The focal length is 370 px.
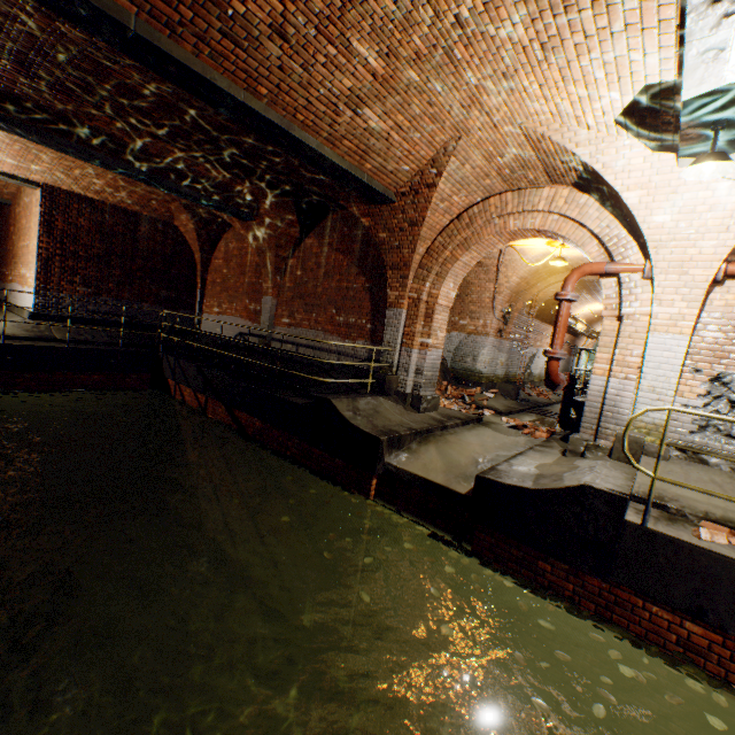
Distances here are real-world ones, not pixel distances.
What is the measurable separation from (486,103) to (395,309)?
14.4ft

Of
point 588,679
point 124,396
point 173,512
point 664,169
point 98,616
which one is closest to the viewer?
point 588,679

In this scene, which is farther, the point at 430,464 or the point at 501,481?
the point at 430,464

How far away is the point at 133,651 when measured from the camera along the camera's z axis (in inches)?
276

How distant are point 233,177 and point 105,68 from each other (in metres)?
3.42

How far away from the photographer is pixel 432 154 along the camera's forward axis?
6.14m

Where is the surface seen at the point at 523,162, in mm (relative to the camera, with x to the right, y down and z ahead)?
(2584, -3404, 6102)

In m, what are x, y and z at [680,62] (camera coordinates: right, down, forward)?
(2.84, -2.77, 3.34)

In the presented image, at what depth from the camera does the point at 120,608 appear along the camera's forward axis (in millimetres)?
7938

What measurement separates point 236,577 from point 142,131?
9.51 metres

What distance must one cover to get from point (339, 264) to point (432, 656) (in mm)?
8631

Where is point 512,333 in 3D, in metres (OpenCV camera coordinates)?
(5.65, -1.32, 14.28)

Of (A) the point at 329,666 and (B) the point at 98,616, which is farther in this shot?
(B) the point at 98,616

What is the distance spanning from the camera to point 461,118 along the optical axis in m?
5.19

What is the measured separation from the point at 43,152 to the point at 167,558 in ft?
34.6

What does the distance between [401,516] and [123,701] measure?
5738mm

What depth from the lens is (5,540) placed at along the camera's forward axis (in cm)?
901

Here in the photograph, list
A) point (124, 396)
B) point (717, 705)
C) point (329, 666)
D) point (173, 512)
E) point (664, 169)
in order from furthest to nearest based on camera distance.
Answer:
point (124, 396) → point (173, 512) → point (329, 666) → point (664, 169) → point (717, 705)

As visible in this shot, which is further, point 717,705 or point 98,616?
point 98,616

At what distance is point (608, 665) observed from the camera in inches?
162

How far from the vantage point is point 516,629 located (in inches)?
187

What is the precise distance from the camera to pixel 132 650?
23.1 feet

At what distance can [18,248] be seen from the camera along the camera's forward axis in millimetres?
12758
